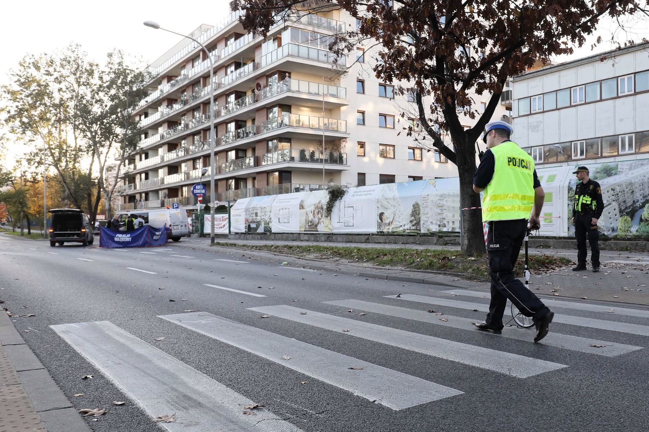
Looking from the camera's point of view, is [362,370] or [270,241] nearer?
[362,370]

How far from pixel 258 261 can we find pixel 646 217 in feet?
39.3

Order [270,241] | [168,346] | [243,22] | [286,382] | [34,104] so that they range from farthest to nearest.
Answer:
[34,104], [270,241], [243,22], [168,346], [286,382]

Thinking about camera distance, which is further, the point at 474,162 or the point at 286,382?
the point at 474,162

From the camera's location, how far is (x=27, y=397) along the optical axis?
11.6 feet

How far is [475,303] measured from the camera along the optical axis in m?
7.56

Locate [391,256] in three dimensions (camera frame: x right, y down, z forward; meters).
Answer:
(1.79, 1.09, 13.80)

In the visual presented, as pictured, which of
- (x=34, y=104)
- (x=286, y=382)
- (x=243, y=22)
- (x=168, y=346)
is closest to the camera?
(x=286, y=382)

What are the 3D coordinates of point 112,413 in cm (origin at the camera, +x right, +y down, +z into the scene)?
(-138, 129, 338)

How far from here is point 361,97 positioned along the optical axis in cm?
4563

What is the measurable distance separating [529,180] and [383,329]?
7.33ft

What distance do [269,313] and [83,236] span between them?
26501 mm

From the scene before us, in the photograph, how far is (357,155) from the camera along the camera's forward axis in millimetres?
45081

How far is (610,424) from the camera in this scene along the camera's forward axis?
3050 mm

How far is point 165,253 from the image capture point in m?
22.1

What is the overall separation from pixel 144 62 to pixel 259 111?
11331 millimetres

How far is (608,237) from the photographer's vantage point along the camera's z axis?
16.2m

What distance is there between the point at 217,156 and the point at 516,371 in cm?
5119

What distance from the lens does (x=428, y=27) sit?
11.8 meters

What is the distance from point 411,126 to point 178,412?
11504 millimetres

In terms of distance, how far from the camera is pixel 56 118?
4377 centimetres

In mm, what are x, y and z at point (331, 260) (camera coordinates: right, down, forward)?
(213, 1324, 15431)

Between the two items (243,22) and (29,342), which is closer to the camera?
(29,342)
